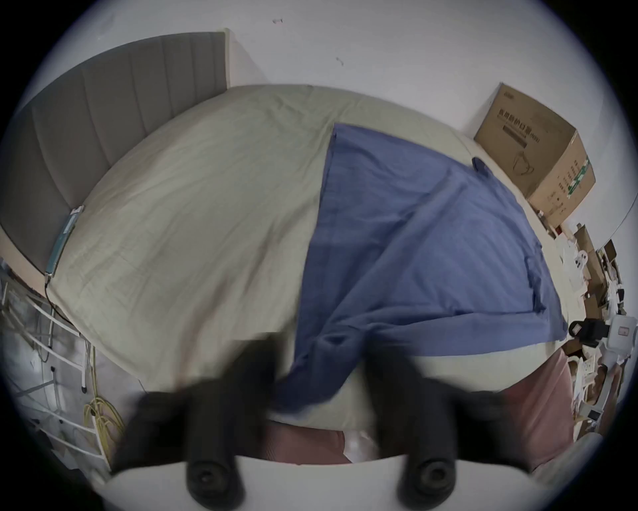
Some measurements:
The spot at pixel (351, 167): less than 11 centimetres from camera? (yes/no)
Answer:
No.
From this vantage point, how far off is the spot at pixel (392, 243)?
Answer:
Approx. 18.9 centimetres.
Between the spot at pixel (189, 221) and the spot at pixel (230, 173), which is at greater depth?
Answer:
The spot at pixel (230, 173).
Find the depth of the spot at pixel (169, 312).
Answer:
Approx. 12.2 centimetres.
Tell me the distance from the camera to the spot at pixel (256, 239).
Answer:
Approx. 17.4 centimetres.
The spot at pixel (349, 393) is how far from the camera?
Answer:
Approx. 11.3 centimetres.
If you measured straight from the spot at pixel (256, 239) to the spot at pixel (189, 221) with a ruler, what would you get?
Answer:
Approx. 8.8 centimetres.
